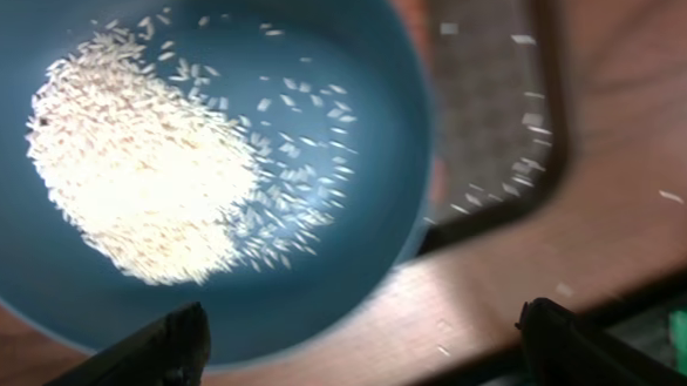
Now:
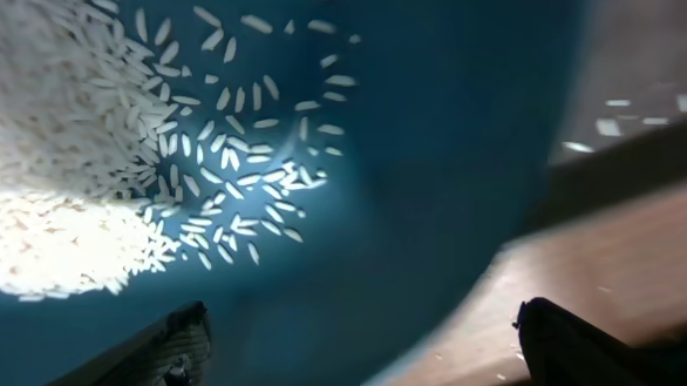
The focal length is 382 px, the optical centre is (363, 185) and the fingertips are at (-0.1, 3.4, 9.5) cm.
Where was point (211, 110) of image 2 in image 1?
[276, 179]
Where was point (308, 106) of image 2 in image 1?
[325, 180]
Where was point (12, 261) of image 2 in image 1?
[151, 256]
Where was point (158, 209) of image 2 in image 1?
[235, 230]
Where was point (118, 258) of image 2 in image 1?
[207, 261]
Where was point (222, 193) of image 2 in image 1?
[271, 222]
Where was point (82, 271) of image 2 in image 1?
[184, 267]
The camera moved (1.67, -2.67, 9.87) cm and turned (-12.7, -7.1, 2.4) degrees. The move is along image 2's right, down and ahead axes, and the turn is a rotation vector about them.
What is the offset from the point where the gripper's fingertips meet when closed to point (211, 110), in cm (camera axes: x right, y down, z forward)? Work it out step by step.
Match in image 1: (276, 179)
Lens distortion: small
Without the rotation = (276, 179) rotated by (12.7, 7.1, -2.4) degrees = (321, 96)
Shift in x = 321 − 211 = 110 px
Pixels from centre = 321 − 363 = -42 px
Depth = (focal length × move right − pixels from centre × move ahead) ÷ shift = (382 × 1.67 − (-42) × 9.87) ÷ 110 = (637.94 − (-414.54)) ÷ 110 = 1052.48 ÷ 110 = 9.6 cm
Right of the camera = (x − centre x) × depth ÷ focal length = (211 − 363) × 9.6 ÷ 382 = -3.8 cm
Down from the camera = (y − centre y) × depth ÷ focal length = (110 − 185) × 9.6 ÷ 382 = -1.9 cm
From the fingertips = (right, down, depth) − fingertips = (-3.8, -1.9, 9.6) − (-0.1, 3.4, 9.5) = (-3.7, -5.3, 0.1) cm
Between the fingers? no
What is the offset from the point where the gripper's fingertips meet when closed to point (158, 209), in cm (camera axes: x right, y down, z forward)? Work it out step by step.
Match in image 1: (235, 230)
Lens distortion: small
Without the rotation = (235, 230) rotated by (12.7, 7.1, -2.4) degrees = (286, 149)
Shift in x = 286 − 158 = 128 px
Pixels from centre = 286 − 363 = -77 px
Depth = (focal length × move right − pixels from centre × move ahead) ÷ shift = (382 × 1.67 − (-77) × 9.87) ÷ 128 = (637.94 − (-759.99)) ÷ 128 = 1397.93 ÷ 128 = 10.9 cm
Right of the camera = (x − centre x) × depth ÷ focal length = (158 − 363) × 10.9 ÷ 382 = -5.8 cm
Down from the camera = (y − centre y) × depth ÷ focal length = (209 − 185) × 10.9 ÷ 382 = 0.7 cm
From the fingertips = (right, down, depth) − fingertips = (-5.8, 0.7, 10.9) − (-0.1, 3.4, 9.5) = (-5.7, -2.7, 1.4) cm
Between the fingers? no
